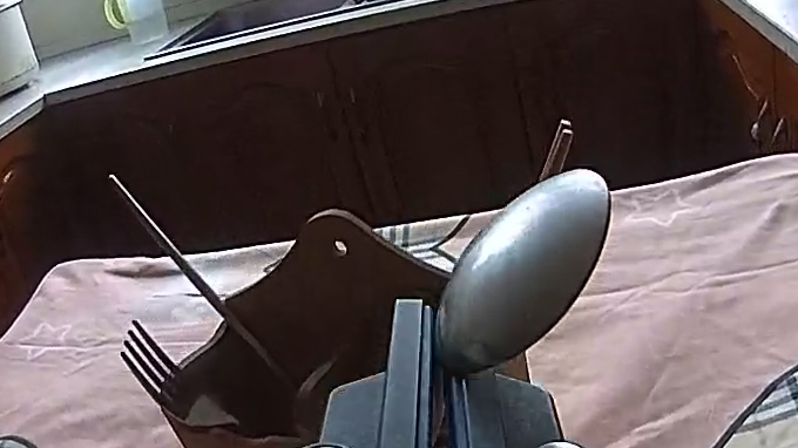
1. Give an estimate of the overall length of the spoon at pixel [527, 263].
3.7 cm.
